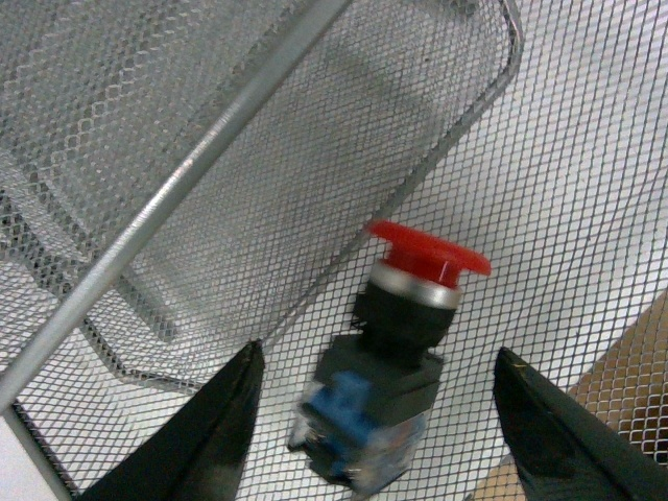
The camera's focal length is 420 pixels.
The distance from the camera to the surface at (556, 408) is 7.7 centimetres.
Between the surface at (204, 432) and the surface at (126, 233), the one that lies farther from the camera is the surface at (126, 233).
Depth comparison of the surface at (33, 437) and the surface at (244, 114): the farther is the surface at (33, 437).
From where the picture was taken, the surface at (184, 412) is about 7.5 centimetres away.
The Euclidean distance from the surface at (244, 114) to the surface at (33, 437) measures 11.9 centimetres.
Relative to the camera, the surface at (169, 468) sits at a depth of 6.3 centimetres.
